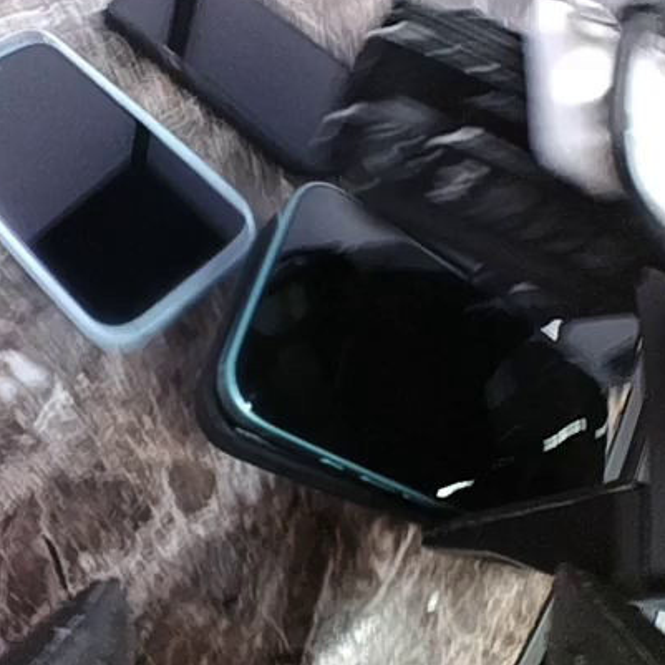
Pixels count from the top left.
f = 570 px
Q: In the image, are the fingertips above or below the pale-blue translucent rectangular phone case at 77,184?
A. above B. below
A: B.
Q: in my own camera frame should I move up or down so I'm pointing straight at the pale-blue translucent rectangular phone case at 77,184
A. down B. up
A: B.
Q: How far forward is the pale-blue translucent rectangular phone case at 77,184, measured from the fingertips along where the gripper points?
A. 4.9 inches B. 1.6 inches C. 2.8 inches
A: A.
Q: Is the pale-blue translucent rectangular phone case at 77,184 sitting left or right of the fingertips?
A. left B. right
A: A.
